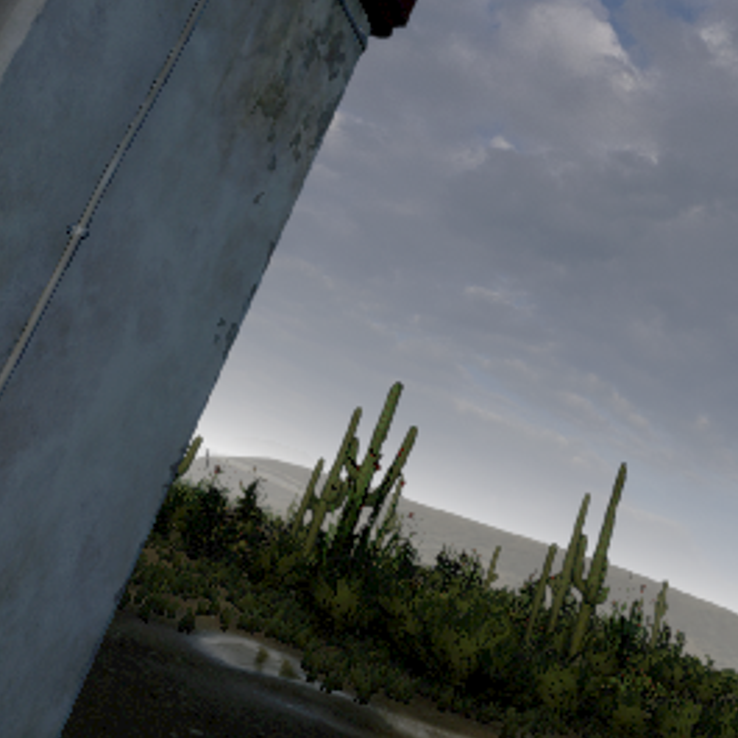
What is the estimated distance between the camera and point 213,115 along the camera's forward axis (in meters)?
2.54

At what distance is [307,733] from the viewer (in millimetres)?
13318

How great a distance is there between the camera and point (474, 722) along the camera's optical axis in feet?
65.5

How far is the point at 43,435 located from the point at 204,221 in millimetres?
733

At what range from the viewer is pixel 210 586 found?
27.4m

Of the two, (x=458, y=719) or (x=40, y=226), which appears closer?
(x=40, y=226)

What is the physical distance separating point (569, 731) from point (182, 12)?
24656 mm

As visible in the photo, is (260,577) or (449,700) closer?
(449,700)

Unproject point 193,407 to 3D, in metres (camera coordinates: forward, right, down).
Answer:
(3.01, -0.53, 0.09)

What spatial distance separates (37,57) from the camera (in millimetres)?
1908

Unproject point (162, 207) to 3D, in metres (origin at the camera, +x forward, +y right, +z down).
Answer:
(2.49, -0.55, -0.46)

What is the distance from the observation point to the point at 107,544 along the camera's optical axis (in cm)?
282

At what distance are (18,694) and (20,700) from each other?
3 cm

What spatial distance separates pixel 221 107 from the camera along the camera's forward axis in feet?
8.41

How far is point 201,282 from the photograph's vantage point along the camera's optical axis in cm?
280

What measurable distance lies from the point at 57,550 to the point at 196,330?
70cm

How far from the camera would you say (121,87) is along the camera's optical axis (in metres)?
2.17

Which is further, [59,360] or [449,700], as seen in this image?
[449,700]

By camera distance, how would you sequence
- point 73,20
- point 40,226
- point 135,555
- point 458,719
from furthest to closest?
point 458,719, point 135,555, point 40,226, point 73,20

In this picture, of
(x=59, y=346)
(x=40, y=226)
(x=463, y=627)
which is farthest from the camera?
(x=463, y=627)

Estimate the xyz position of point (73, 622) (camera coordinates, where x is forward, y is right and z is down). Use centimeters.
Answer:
(280, -79, 66)

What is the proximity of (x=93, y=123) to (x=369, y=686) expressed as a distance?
1626 centimetres

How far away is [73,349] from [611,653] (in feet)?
150
